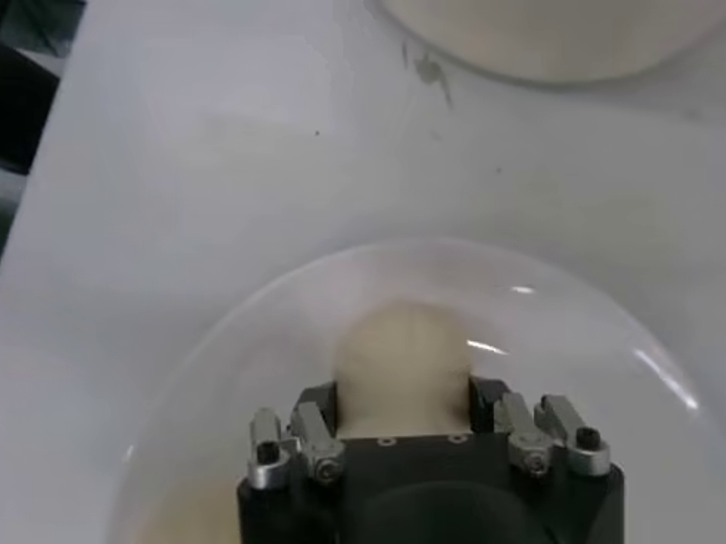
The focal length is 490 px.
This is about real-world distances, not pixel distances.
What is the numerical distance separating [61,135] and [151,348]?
135 millimetres

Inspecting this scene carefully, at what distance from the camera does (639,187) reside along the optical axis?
0.297 m

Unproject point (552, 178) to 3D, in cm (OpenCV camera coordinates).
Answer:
(11.7, -5.8, 29.7)

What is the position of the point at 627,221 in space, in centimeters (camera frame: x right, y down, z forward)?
(16.2, -3.1, 29.2)

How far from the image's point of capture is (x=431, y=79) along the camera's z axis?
307 mm

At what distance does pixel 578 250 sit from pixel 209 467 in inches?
9.42

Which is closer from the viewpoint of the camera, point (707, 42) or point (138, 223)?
point (138, 223)

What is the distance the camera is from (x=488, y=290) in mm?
264

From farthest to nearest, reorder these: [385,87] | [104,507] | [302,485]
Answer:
[385,87]
[104,507]
[302,485]

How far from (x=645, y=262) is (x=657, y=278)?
1.2 centimetres

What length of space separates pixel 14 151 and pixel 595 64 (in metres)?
0.809

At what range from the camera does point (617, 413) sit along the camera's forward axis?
0.258 m

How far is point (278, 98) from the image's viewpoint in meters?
0.300

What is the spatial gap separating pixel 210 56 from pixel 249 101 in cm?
3.8

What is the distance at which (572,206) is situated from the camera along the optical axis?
29.3 centimetres

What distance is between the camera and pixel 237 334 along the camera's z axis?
24.8 centimetres

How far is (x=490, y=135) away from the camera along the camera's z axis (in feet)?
0.988

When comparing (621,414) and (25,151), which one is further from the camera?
(25,151)

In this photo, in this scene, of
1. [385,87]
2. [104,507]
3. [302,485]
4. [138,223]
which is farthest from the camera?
[385,87]

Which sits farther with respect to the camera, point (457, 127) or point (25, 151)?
point (25, 151)

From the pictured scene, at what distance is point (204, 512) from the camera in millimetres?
241

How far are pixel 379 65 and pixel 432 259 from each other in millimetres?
134

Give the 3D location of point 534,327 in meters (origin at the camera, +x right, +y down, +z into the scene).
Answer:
(0.094, 0.030, 0.263)
